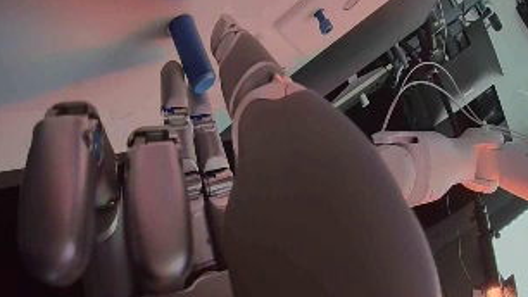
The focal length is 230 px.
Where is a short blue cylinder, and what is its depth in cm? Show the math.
Location: (195, 61)
Edge pixels: (178, 16), (206, 90)
Span in pixels = √((206 - 178)² + (90 - 16)²) = 79 px
Real span ≈ 4.4 cm
Distance from the camera = focal length · real span / span in pixels = 230 · 4.4 / 79 = 12.8 cm
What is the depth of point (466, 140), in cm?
39.3
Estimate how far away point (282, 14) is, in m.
0.203
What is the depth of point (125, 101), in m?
0.185
